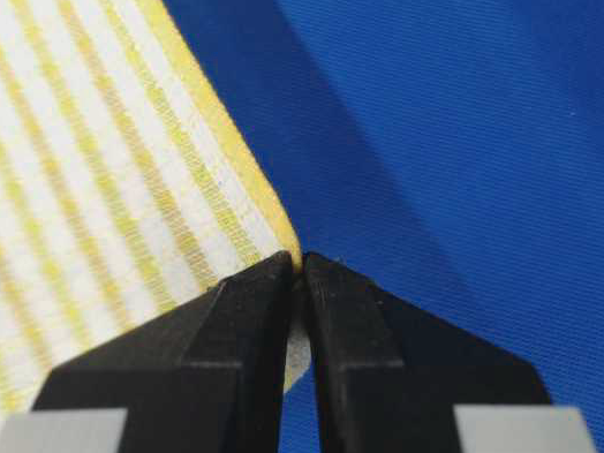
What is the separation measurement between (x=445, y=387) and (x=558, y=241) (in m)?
0.154

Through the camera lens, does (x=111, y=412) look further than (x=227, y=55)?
No

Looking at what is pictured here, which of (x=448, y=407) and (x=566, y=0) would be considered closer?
(x=448, y=407)

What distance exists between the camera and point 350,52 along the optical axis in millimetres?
240

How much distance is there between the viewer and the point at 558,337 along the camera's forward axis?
8.27 inches

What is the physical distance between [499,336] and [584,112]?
80 mm

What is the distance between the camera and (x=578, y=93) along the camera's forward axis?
0.782ft

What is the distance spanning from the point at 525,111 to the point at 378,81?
0.047 m

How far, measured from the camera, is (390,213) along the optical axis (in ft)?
0.727

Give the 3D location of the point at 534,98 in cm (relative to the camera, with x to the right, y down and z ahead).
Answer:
(7.3, -4.0, 23.7)

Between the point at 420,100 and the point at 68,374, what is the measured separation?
0.175 m

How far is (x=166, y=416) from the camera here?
74 mm

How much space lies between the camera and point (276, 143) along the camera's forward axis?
0.756ft

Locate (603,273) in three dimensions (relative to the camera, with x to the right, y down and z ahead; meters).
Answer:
(0.088, 0.014, 0.218)

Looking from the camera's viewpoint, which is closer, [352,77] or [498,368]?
[498,368]

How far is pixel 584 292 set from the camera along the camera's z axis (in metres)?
0.216

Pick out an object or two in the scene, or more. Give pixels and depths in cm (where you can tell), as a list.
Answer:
- sheet (484, 134): 23.3 cm
- towel (68, 167)

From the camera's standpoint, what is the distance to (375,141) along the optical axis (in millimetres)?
231
